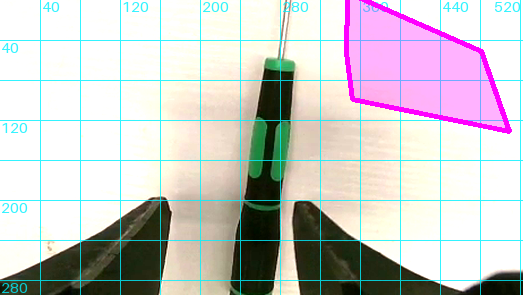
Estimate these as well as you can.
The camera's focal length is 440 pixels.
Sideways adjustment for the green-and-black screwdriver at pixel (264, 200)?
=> About 1.1 centimetres right, I think.
